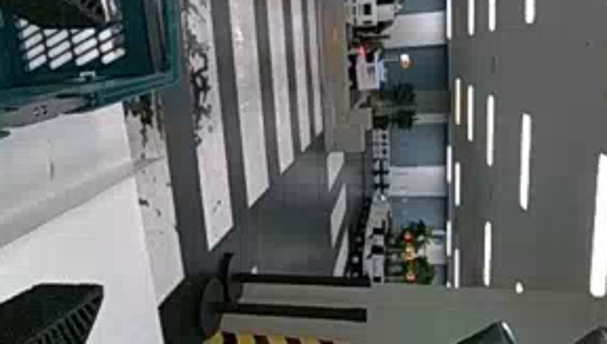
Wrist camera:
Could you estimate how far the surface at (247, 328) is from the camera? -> 269 cm
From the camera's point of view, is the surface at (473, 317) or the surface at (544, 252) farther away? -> The surface at (544, 252)
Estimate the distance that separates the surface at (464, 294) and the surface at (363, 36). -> 770 cm
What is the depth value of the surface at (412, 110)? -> 1341 cm
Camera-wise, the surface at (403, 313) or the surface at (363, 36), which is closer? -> The surface at (403, 313)
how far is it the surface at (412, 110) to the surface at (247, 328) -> 1158 cm
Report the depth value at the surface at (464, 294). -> 299 cm
